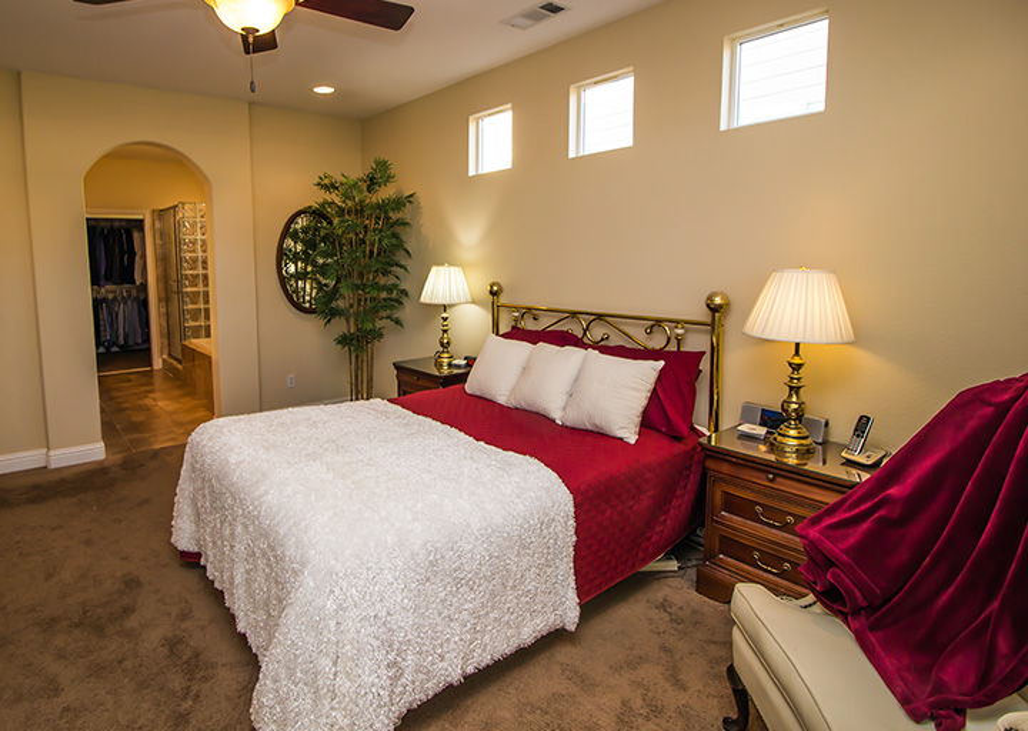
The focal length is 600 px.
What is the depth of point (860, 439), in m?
2.371
